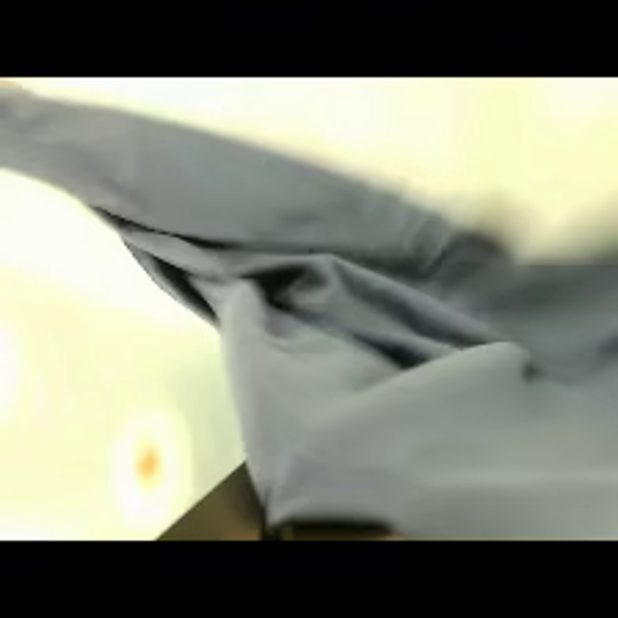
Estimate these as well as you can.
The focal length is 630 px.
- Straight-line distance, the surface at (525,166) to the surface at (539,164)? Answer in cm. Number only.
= 0.8
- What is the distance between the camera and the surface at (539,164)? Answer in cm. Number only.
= 38.2
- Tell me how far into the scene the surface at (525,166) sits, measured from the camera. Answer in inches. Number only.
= 15.2
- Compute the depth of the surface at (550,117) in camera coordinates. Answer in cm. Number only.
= 37.5
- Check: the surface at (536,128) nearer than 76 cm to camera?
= yes
